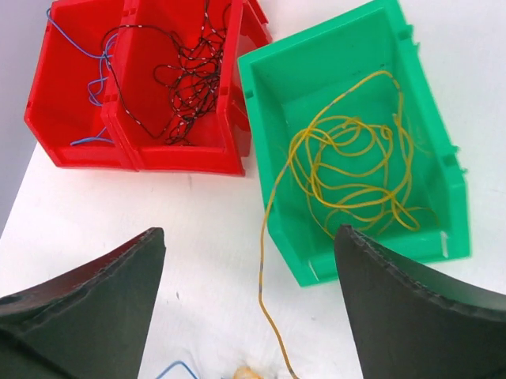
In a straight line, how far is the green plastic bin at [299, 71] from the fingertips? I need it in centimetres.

18.6 cm

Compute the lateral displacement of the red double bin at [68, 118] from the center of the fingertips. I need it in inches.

8.1 in left

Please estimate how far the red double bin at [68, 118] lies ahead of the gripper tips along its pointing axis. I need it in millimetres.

235 mm

